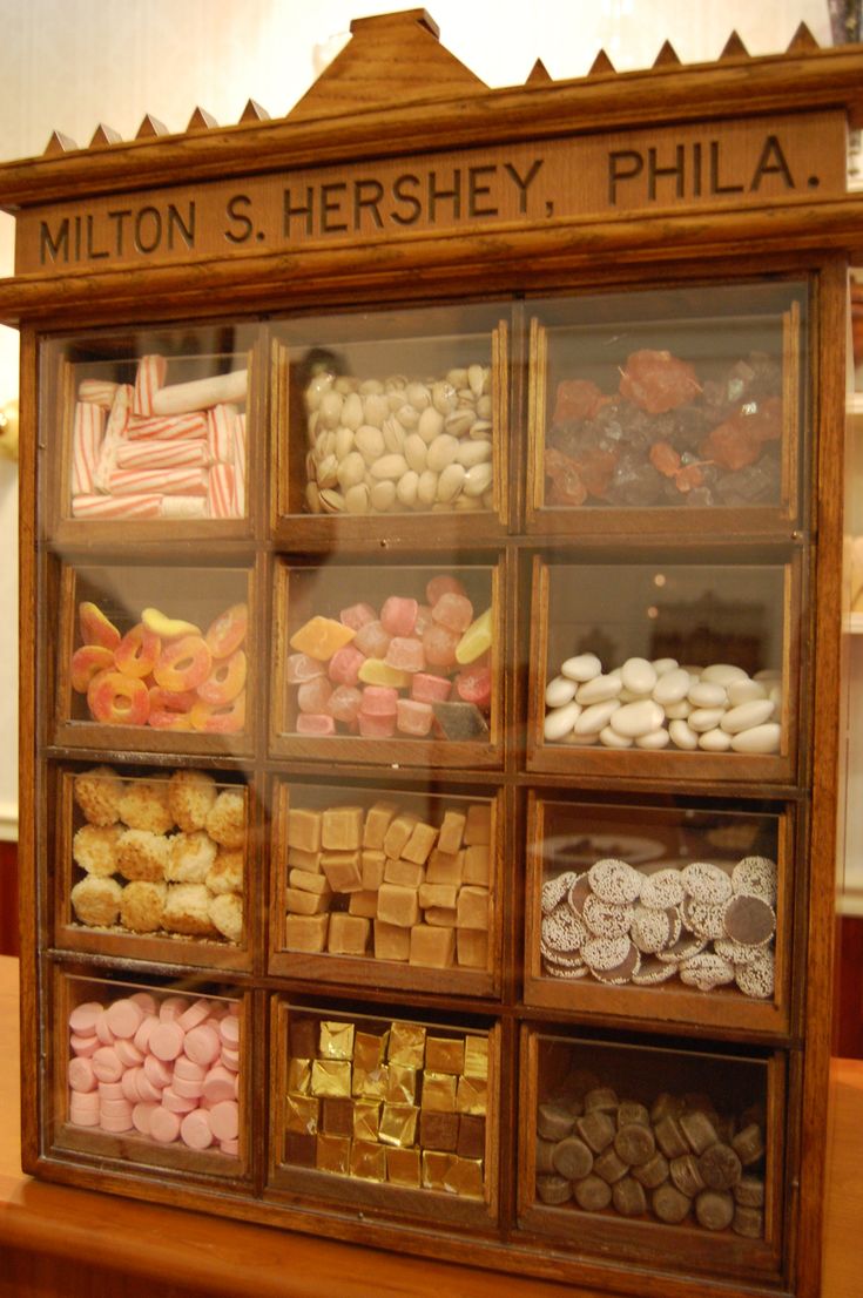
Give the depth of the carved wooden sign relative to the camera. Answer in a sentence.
It's about 75.8 cm away.

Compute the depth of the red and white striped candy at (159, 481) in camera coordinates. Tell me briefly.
Roughly 83.8 cm.

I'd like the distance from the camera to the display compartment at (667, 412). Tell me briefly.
Approximately 76.6 cm.

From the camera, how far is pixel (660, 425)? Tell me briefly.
Maybe 76.7 cm.

